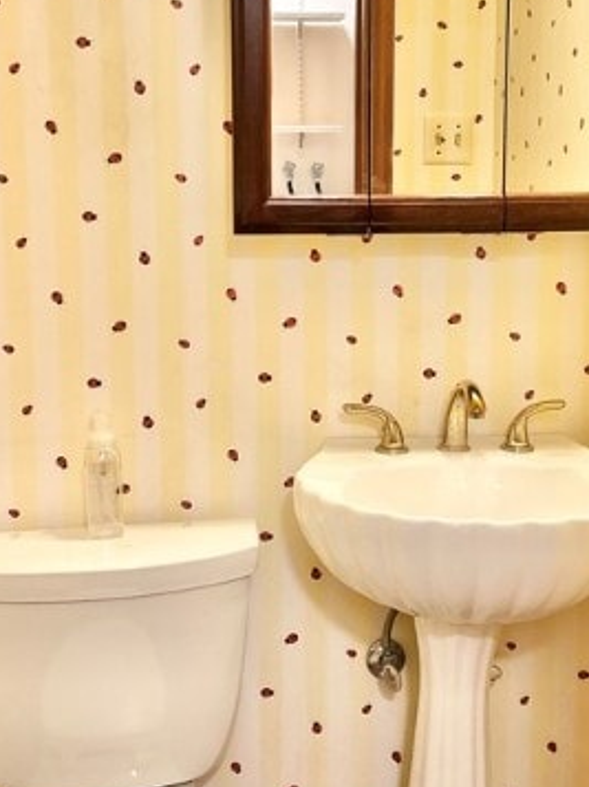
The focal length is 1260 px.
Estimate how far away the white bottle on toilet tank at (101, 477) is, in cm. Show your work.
Endpoints: (100, 418), (105, 537)
Actual span ≈ 18.7 cm
Apparent span = √((105 - 100)² + (537 - 418)²) = 119 px
Depth = focal length · actual span / apparent span = 1260 · 18.7 / 119 = 198.0 cm
